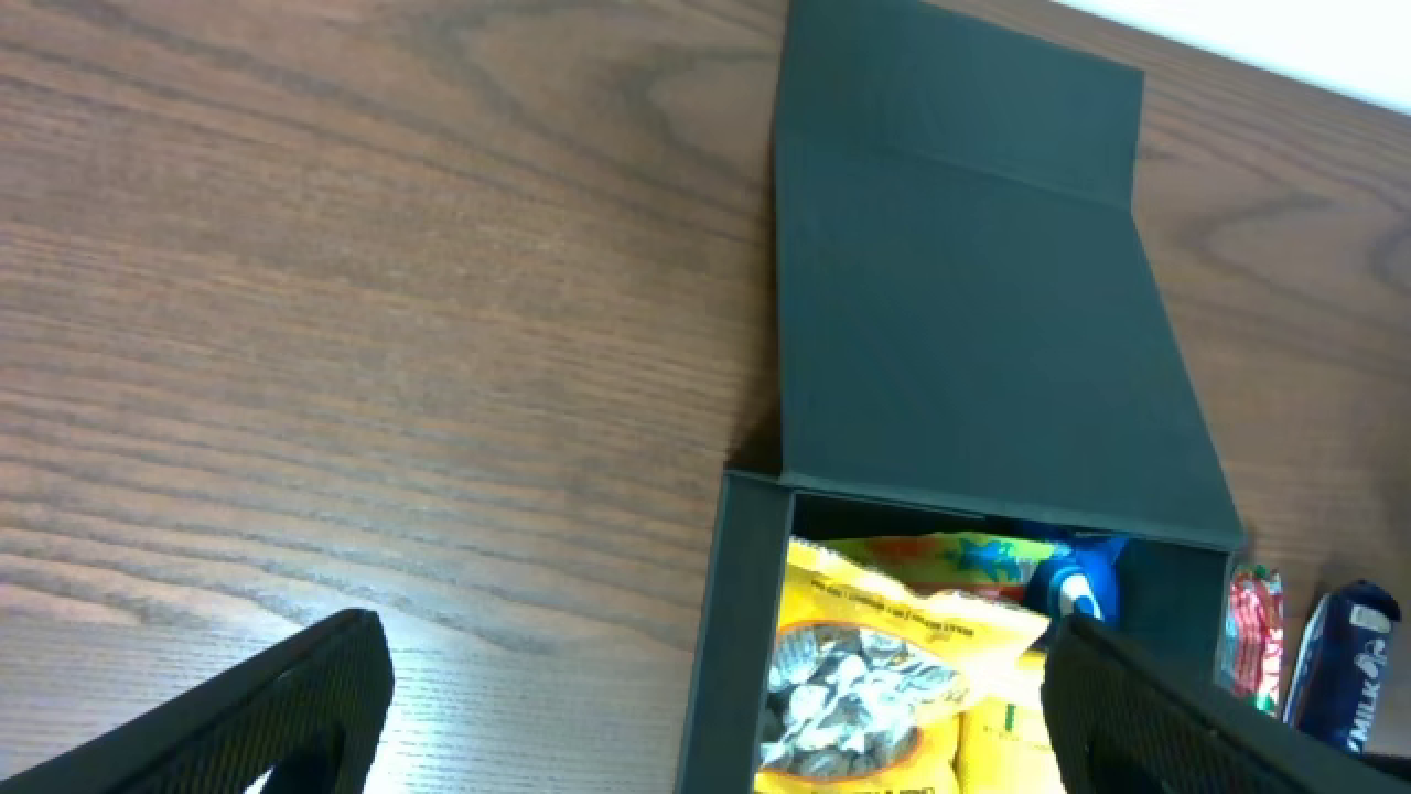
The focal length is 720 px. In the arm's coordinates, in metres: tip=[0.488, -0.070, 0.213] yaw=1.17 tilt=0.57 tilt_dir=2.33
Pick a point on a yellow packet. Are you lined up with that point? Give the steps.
Yellow packet: pixel (889, 660)
Where the gripper would land: (578, 505)
Gap right in the image ≈ 0.113 m
Gap up in the image ≈ -0.053 m
Image right, in the arm's axes = (cos(yaw), sin(yaw)) = (cos(1.17), sin(1.17)) = (0.390, 0.921)
Image up, in the arm's axes = (-sin(yaw), cos(yaw)) = (-0.921, 0.390)
Move = gap right * image right + gap up * image up = 0.113 * (0.390, 0.921) + (-0.053) * (-0.921, 0.390) = (0.093, 0.083) m
New position = tip + move = (0.488, -0.070) + (0.093, 0.083) = (0.581, 0.013) m
Length of the move = sqrt(0.093^2 + 0.083^2) = 0.125 m
Lined up (within 0.02 m)? 0.125 >= 0.02, so no
